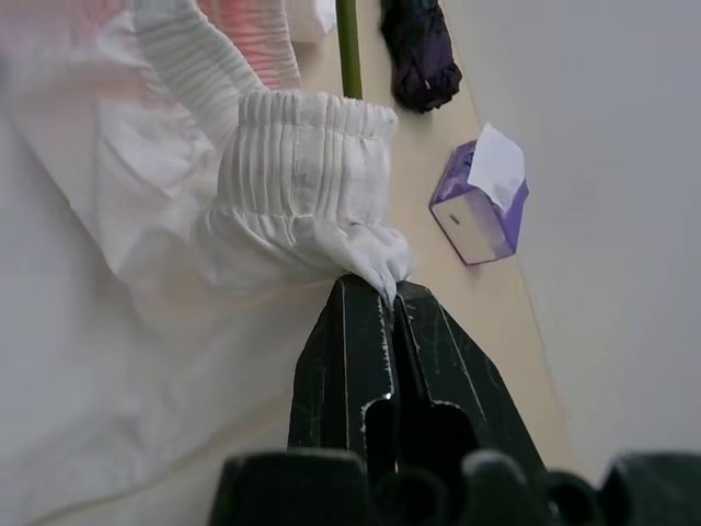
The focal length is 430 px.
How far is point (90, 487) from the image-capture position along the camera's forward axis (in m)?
0.179

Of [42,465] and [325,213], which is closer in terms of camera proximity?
[325,213]

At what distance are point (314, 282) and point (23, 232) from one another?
0.144 m

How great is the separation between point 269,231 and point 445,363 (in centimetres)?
4.6

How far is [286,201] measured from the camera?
9.0 cm

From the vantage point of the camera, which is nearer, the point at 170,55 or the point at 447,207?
the point at 170,55

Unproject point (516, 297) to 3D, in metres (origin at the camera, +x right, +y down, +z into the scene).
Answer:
(0.229, 0.047, 0.587)

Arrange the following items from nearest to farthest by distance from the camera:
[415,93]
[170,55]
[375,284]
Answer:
[375,284]
[170,55]
[415,93]

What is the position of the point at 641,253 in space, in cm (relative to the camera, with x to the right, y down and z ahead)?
(35.2, -1.0, 51.6)

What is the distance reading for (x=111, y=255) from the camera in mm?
169

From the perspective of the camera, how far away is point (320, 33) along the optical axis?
12.94 inches

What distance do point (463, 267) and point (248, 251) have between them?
423 mm

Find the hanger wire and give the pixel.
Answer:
(347, 44)

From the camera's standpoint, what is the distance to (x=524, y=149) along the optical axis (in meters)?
0.567

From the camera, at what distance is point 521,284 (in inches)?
23.94

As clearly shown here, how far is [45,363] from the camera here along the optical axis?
6.87 inches

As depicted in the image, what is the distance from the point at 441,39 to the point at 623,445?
1.850 feet

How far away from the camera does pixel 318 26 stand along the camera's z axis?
1.050ft

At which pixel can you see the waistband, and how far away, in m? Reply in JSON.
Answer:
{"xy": [311, 144], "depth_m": 0.089}
